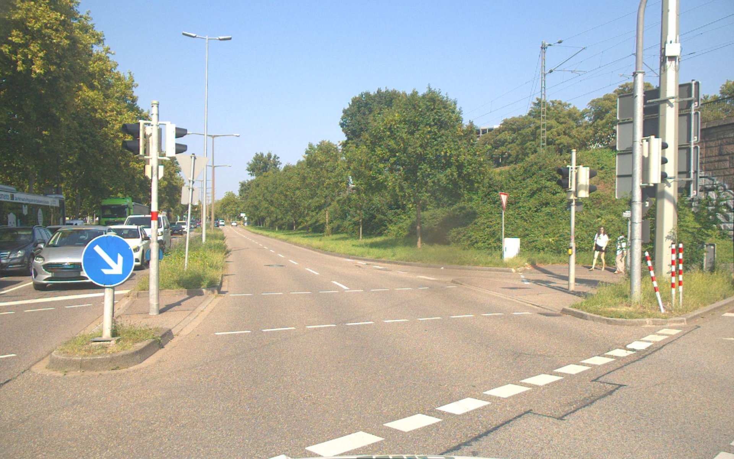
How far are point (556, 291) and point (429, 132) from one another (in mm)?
19016

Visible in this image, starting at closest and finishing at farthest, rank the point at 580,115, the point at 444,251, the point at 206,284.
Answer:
the point at 206,284 → the point at 444,251 → the point at 580,115

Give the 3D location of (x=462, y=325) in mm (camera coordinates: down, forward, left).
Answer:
(1555, 10093, -1459)

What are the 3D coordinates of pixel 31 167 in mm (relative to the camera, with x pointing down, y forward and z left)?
(-3436, 38301, 21158)

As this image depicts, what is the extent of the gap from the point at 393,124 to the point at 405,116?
2.50 ft

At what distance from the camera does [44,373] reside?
6.52 meters

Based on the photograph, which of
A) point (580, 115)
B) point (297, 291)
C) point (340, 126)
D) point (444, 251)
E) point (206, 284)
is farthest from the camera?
point (580, 115)

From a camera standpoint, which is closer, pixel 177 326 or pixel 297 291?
pixel 177 326

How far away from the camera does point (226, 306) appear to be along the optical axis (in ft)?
39.5

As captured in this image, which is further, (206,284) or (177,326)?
(206,284)

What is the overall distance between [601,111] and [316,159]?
3821 centimetres

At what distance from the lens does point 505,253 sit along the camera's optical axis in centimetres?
2663

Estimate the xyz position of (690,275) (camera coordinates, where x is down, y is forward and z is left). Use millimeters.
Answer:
(1077, 13968, -7177)

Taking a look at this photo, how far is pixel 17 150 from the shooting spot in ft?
123

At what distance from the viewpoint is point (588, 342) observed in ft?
28.2

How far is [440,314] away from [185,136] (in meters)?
5.43

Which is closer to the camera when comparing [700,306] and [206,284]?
[700,306]

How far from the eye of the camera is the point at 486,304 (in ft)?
43.2

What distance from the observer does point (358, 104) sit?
67.4 metres

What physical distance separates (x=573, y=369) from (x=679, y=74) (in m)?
10.4

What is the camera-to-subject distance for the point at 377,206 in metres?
54.5

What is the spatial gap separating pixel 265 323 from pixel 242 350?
230 centimetres

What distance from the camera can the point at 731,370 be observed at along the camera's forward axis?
692cm
